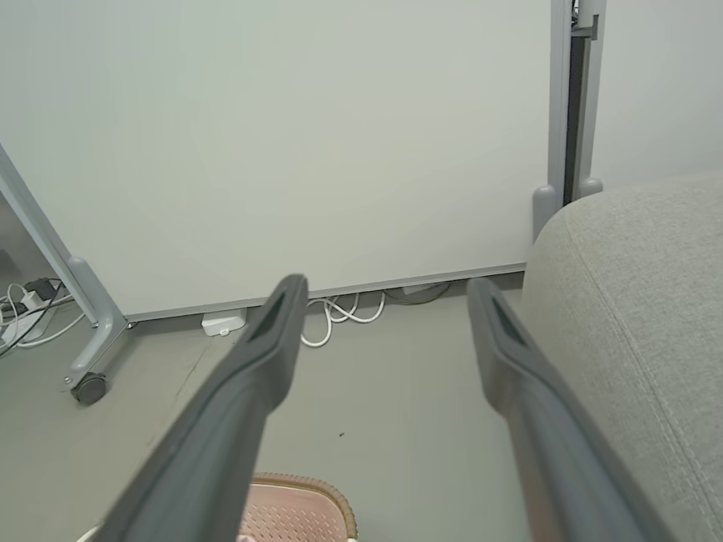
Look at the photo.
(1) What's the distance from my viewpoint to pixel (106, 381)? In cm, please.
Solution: I'd say 87.6 cm.
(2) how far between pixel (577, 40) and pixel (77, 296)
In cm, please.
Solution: Straight line: 109.3 cm.
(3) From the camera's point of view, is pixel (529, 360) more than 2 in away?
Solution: yep
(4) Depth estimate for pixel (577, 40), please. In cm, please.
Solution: The camera is 57.8 cm from pixel (577, 40).
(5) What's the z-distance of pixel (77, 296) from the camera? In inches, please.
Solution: I'd say 36.8 in.
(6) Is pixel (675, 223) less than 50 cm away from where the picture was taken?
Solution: yep
